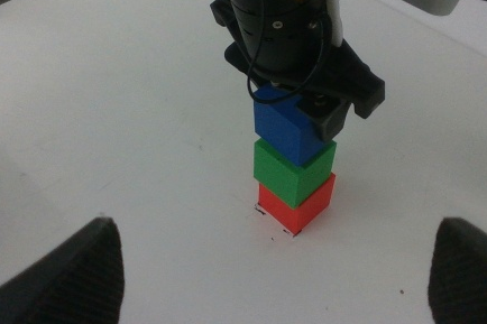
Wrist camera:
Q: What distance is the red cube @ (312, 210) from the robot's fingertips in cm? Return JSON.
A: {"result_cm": 36.0}
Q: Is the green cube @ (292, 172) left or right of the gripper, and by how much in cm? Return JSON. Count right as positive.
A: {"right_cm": 2.8}
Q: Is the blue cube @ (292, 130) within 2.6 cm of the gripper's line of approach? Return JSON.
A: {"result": false}
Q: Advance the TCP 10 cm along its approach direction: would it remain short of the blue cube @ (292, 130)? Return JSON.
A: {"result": true}
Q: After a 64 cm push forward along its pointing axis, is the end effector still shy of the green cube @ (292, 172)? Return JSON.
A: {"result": false}
